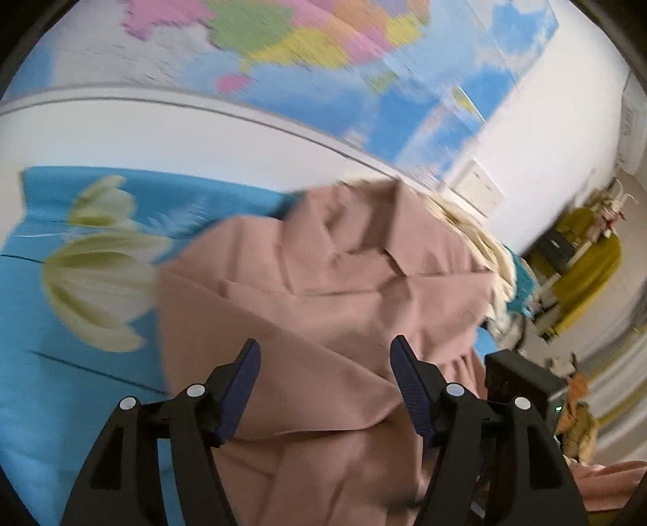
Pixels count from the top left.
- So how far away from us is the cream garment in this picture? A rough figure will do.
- 42 centimeters
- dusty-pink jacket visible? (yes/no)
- yes
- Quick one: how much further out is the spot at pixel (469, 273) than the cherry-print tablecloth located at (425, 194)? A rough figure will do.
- There isn't a cherry-print tablecloth in this view.
